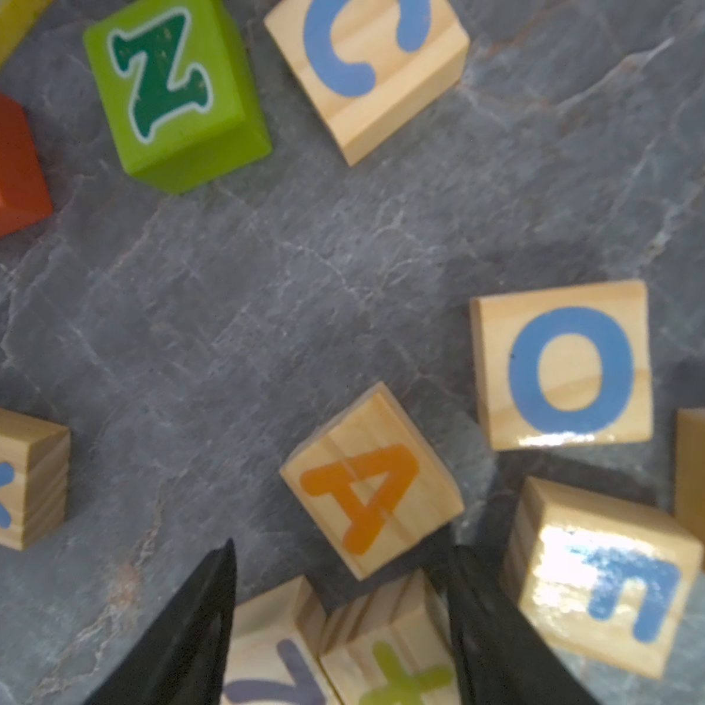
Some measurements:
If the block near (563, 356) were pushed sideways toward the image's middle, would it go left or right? left
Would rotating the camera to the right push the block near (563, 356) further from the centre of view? no
